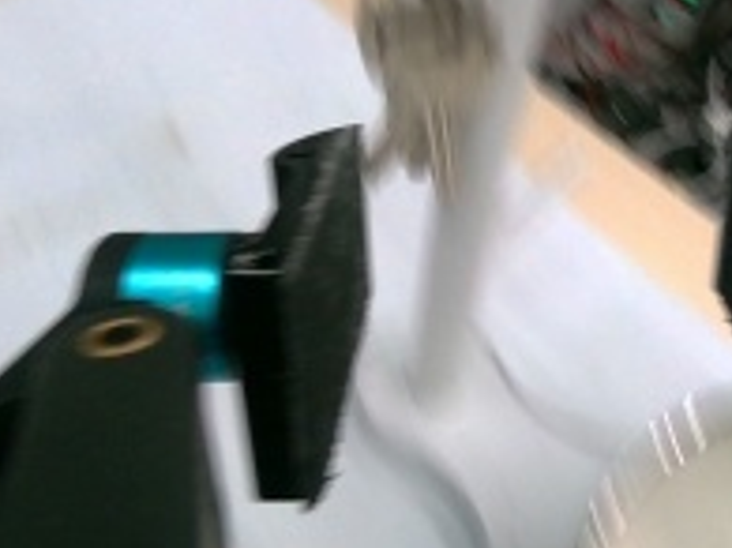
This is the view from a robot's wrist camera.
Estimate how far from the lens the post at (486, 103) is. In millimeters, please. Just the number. 193
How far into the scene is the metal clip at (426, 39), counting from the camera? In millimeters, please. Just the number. 179
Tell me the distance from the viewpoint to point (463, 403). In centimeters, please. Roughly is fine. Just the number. 31
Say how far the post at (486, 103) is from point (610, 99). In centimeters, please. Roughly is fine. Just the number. 142
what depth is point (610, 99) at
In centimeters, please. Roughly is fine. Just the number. 151
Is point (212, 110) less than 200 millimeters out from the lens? no
